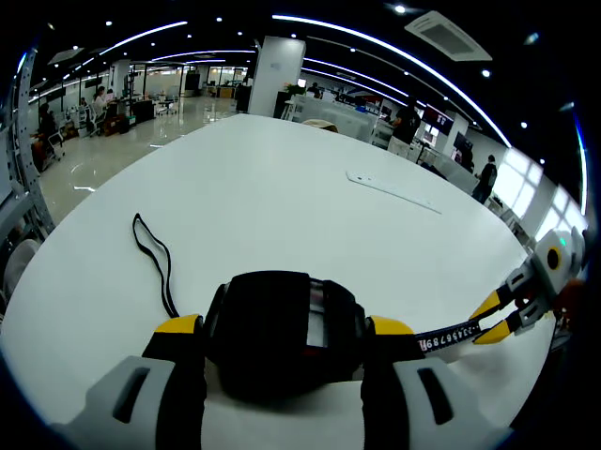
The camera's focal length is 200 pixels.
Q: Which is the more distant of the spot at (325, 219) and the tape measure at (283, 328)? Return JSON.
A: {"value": "spot at (325, 219)"}
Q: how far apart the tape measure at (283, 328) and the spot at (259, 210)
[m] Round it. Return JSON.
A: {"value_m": 0.20}
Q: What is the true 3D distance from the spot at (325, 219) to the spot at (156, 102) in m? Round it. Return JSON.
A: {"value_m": 6.00}
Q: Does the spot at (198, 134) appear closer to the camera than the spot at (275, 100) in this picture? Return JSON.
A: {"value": true}
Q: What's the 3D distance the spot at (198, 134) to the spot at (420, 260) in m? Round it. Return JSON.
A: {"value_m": 0.60}
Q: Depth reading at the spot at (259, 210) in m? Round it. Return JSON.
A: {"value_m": 0.26}
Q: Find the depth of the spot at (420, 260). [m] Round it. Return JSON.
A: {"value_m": 0.25}
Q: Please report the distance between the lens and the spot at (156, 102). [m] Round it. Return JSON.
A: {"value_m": 3.60}
